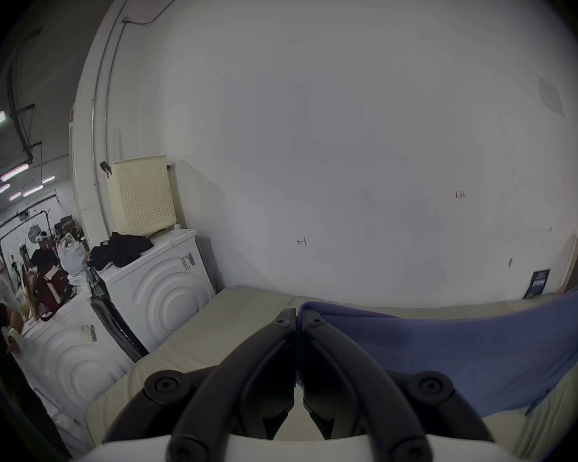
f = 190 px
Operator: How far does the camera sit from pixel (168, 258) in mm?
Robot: 826 millimeters
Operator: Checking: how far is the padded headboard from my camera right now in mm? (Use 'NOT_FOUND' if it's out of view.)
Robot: NOT_FOUND
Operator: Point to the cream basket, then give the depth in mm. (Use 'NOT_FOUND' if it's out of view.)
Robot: (140, 195), 849 millimeters
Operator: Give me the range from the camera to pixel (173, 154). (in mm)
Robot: 1039 millimeters
